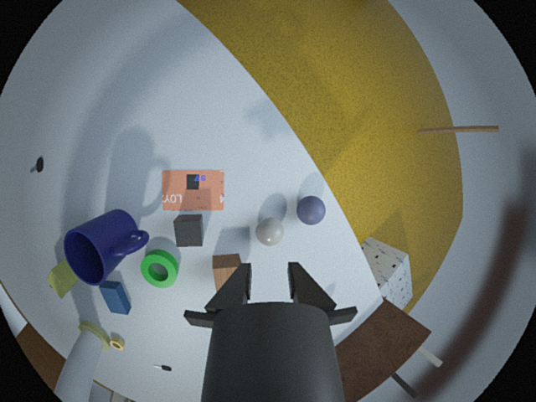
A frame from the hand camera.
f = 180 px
Question: Move the jaws to point at the roll of tape near x=156, y=276: how far each way in inches?
Answer: The move is 6.6 inches to the left and 3.4 inches down.

Question: What's the horizontal offset of the mug near x=104, y=239 from the tool tip in this view in inches?
Answer: 6.6 inches to the left, approximately.

Question: Figure out the distance from the fingertips to the block near x=188, y=230. (Unit: inches)
Answer: It measures 4.4 inches.

Question: Which is closer to the gripper's jaws: the ball near x=311, y=210, or the card near x=193, y=189?
Answer: closer: the ball

